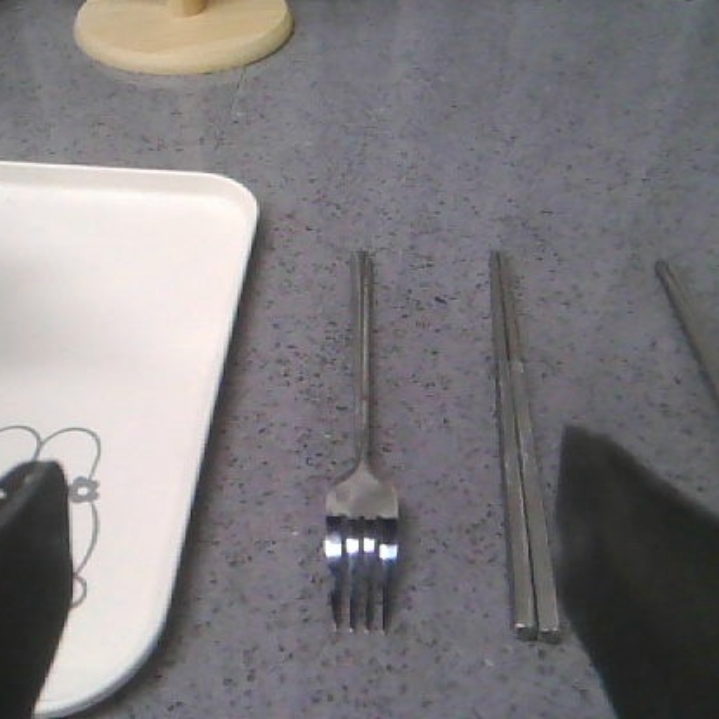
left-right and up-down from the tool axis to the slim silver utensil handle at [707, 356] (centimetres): 15.9 right, 7.9 down
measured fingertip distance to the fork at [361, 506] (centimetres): 17.9
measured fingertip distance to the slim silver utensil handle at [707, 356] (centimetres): 28.2
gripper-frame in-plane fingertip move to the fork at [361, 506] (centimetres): 1.6 right, 10.2 down
